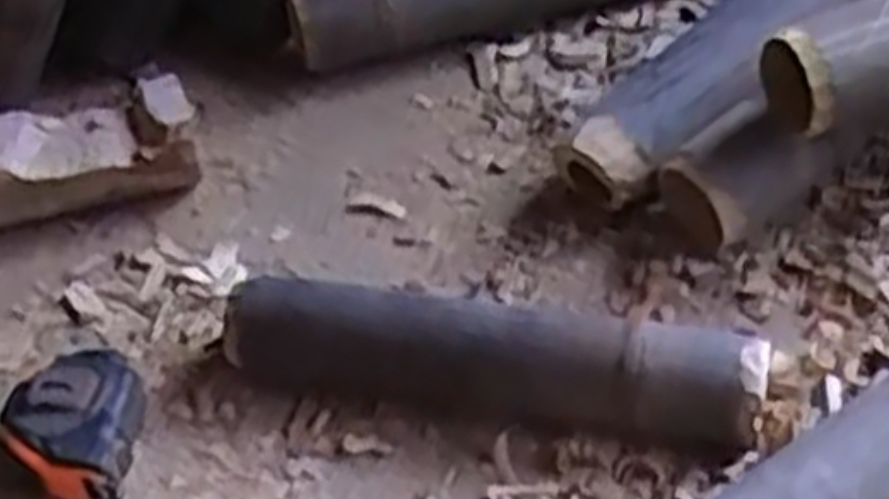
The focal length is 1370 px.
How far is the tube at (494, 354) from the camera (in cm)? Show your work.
Edges: (226, 326), (763, 395)
True size ≈ 24.9 cm
Apparent size = √((763 - 226)² + (395 - 326)²) = 541 px
Depth = focal length · true size / apparent size = 1370 · 24.9 / 541 = 63.1 cm
